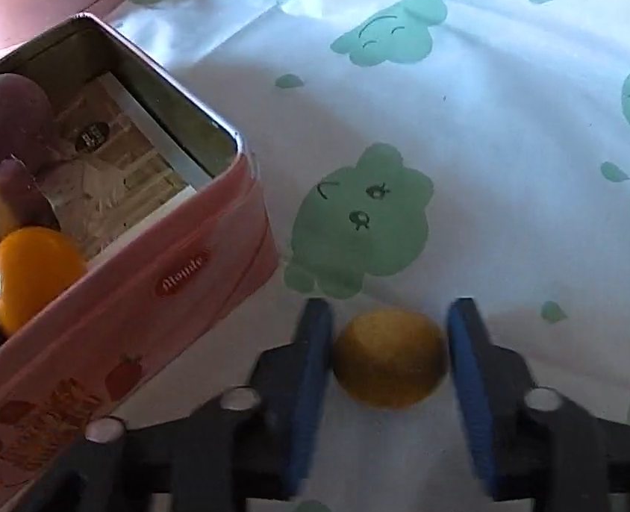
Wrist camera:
> Determine whether pixel [581, 47] is located at a distance greater than 32 centimeters from the camera.
no
> Estimate the distance from the camera to pixel [40, 336]. Tell me briefly.
Its depth is about 9.1 centimeters.
> Is pixel [266, 166] more in the foreground than pixel [213, 360]?
no
> Need depth of pixel [142, 77] from the camera. Tell me briefly.
Depth: 16.0 centimeters.
> camera to pixel [361, 230] distance pls
Tell me briefly.
Its depth is about 15.2 centimeters.
> What's the as-the-crow-flies distance from pixel [142, 77] to pixel [581, 47]? Tell me briefly.
Around 21.2 centimeters.
> What's the distance from my viewpoint to pixel [23, 123]? Tell me briefly.
About 15.0 centimeters.
> Tell me the distance between pixel [40, 336] and pixel [266, 166]. Tell me briefly.
Just about 10.7 centimeters.
